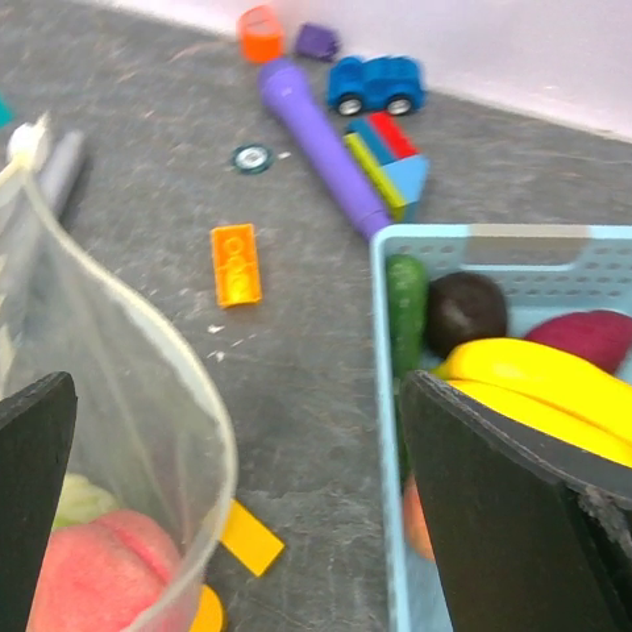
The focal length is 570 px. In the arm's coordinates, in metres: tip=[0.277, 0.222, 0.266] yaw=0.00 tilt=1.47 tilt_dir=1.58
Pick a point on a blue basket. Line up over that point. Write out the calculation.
Blue basket: pixel (631, 270)
Spot straight below the gripper: (270, 560)
Gap right in the picture ≈ 0.264 m
Gap up in the picture ≈ 0.182 m
Picture right, in the arm's axes = (cos(yaw), sin(yaw)) = (cos(0.00), sin(0.00)) = (1.000, 0.000)
Picture up, in the arm's axes = (-sin(yaw), cos(yaw)) = (0.000, 1.000)
Move = gap right × picture right + gap up × picture up = 0.264 × (1.000, 0.000) + 0.182 × (0.000, 1.000) = (0.264, 0.182) m
New position = tip + move = (0.277, 0.222) + (0.264, 0.182) = (0.541, 0.404) m
Distance to move = √(0.264² + 0.182²) = 0.321 m
Lined up before the move (within 0.02 m)? 0.321 ≥ 0.02, so no
